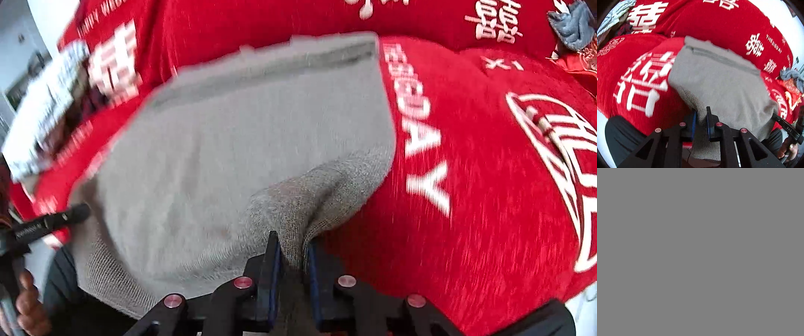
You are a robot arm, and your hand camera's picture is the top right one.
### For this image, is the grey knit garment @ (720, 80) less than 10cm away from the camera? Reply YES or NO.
NO

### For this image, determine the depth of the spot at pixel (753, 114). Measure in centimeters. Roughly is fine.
Looks like 18cm.

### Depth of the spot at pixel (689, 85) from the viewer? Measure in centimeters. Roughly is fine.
Looks like 17cm.

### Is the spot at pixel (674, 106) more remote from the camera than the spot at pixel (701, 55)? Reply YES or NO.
NO

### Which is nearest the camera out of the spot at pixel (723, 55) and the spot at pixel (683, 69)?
That would be the spot at pixel (683, 69).

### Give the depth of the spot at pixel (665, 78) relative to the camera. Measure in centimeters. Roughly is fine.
Estimated at 17cm.

